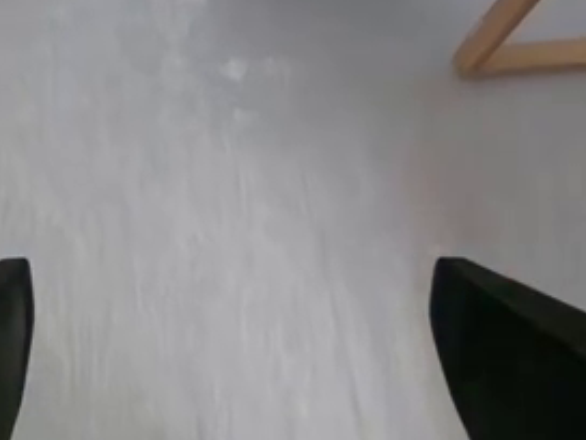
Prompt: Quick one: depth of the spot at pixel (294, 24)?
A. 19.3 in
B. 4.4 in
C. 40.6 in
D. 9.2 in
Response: A

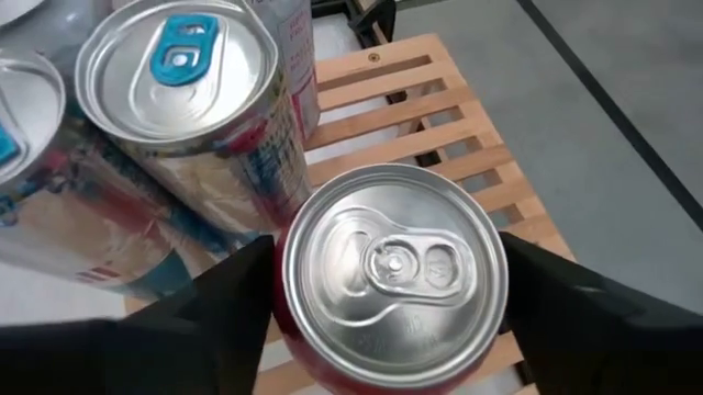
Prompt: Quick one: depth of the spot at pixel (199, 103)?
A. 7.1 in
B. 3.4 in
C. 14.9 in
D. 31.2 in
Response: B

